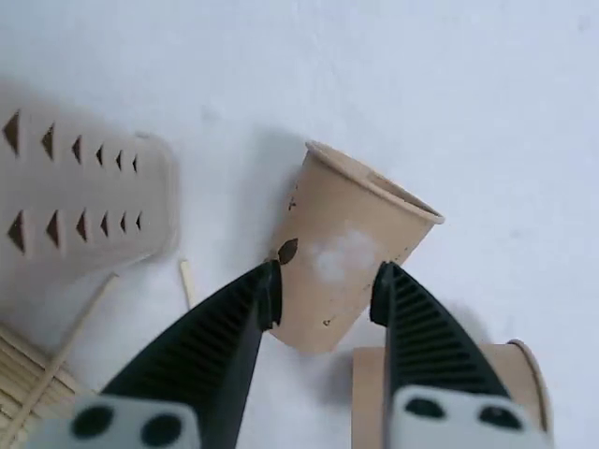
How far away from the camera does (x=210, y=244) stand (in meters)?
0.252

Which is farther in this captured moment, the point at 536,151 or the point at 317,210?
the point at 536,151

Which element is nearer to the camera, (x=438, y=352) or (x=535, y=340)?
(x=438, y=352)

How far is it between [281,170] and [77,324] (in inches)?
6.18

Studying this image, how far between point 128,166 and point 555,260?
0.776 feet

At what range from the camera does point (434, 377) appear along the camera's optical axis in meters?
0.087

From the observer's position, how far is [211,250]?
25.3 cm

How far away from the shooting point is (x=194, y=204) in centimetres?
25.0

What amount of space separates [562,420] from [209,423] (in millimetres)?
264

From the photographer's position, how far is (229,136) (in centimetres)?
24.5

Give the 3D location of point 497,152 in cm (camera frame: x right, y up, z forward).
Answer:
(10.8, 4.1, 24.1)

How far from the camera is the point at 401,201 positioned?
0.179 m

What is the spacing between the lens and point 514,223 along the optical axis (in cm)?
24.5

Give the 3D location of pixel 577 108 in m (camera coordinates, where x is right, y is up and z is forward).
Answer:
(0.151, 0.065, 0.236)

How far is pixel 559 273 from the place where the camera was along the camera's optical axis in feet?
0.814

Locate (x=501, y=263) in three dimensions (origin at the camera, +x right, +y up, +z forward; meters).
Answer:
(0.113, -0.023, 0.249)

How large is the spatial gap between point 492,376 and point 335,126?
0.180 metres

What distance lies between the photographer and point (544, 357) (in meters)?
0.254

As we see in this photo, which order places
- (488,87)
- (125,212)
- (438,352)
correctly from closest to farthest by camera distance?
(438,352), (125,212), (488,87)

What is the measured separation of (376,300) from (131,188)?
12.5 cm

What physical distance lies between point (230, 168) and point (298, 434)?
0.560ft

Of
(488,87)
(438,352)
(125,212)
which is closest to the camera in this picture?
(438,352)

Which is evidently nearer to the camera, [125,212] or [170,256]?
[125,212]
